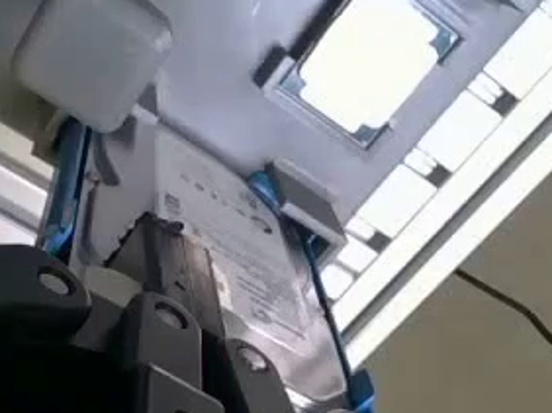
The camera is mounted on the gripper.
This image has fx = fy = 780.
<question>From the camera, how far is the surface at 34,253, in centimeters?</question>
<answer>About 11.1 cm.</answer>
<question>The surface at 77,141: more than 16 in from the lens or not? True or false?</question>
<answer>False</answer>
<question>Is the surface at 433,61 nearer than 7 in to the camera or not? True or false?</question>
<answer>False</answer>
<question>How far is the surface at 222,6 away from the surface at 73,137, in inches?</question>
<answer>Around 3.5 in.</answer>
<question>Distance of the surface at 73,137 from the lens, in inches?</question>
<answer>Roughly 10.1 in.</answer>
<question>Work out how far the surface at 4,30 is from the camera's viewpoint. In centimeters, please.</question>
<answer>Its depth is about 29.9 cm.</answer>
